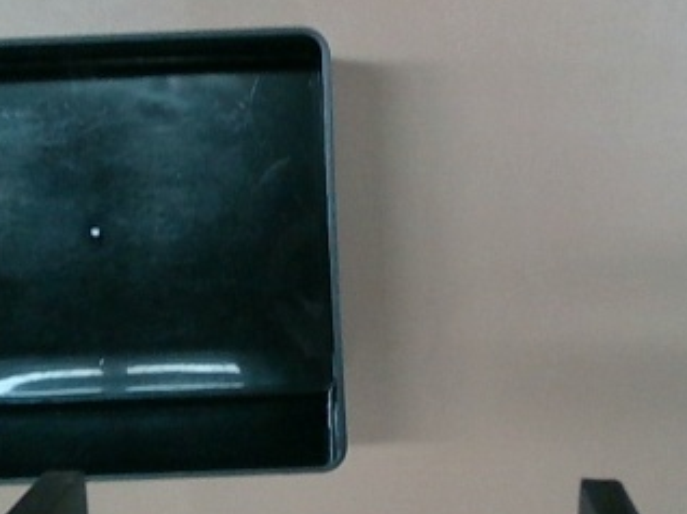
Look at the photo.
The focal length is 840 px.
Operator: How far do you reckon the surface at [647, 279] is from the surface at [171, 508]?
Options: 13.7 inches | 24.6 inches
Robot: 13.7 inches
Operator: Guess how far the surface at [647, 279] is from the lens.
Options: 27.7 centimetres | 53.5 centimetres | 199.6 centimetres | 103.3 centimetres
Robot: 53.5 centimetres
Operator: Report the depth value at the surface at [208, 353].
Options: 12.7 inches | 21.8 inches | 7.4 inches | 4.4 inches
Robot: 21.8 inches
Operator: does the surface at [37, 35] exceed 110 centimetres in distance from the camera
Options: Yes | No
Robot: No
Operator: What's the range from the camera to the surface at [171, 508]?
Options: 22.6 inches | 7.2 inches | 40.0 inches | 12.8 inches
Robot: 22.6 inches
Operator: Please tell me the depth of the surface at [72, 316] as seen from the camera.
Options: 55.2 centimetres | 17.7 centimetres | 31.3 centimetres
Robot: 55.2 centimetres
